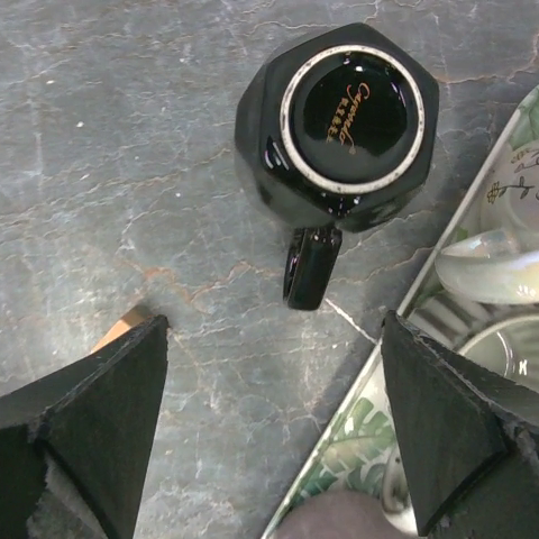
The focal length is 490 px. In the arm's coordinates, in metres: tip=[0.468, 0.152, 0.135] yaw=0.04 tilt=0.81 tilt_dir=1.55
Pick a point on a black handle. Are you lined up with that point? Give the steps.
Black handle: at (312, 249)
Going straight down, the gripper lands at: (261, 282)
Offset right in the picture ≈ 0.019 m
Offset up in the picture ≈ 0.021 m
Picture right, in the arm's axes = (cos(yaw), sin(yaw)) = (cos(0.04), sin(0.04)) = (0.999, 0.040)
Picture up, in the arm's axes = (-sin(yaw), cos(yaw)) = (-0.040, 0.999)
Move = offset right × picture right + offset up × picture up = 0.019 × (0.999, 0.040) + 0.021 × (-0.040, 0.999) = (0.018, 0.022) m
Goal = tip + move = (0.468, 0.152) + (0.018, 0.022) = (0.486, 0.174) m
Length of the move = √(0.018² + 0.022²) = 0.028 m
Lined up (within 0.02 m)? 0.028 ≥ 0.02, so no
